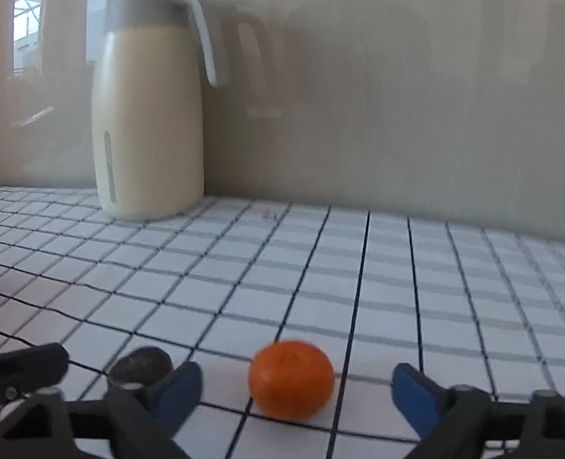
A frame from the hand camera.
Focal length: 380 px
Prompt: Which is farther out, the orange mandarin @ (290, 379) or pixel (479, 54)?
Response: Pixel (479, 54)

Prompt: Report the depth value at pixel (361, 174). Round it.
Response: 45 centimeters

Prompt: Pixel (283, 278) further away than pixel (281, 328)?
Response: Yes

